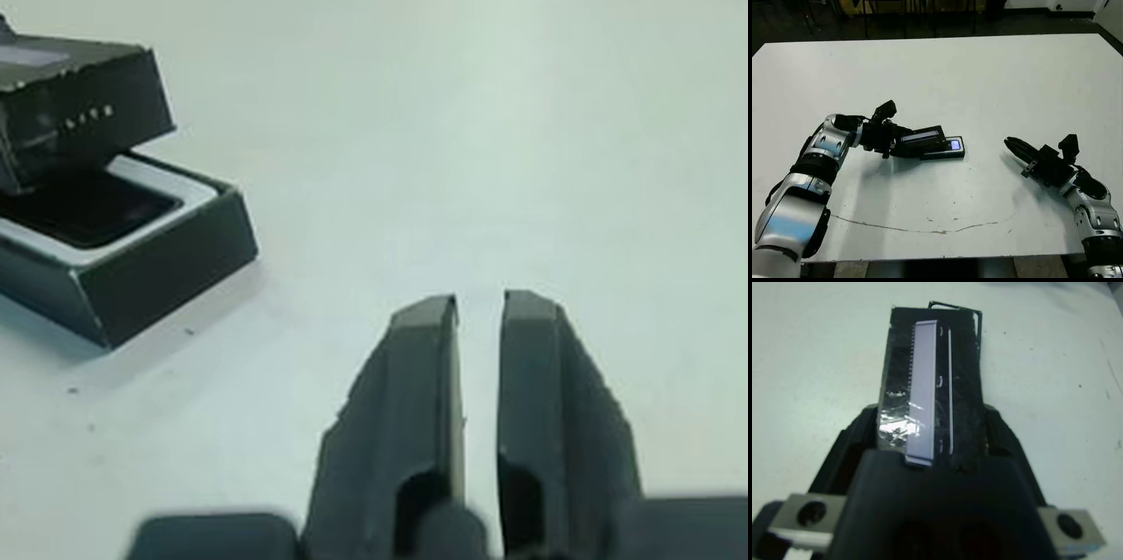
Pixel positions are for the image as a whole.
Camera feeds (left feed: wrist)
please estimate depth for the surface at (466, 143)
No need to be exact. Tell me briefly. Approximately 26 cm.
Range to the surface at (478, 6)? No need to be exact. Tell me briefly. About 40 cm from the camera.
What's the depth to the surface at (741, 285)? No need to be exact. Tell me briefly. Approximately 17 cm.
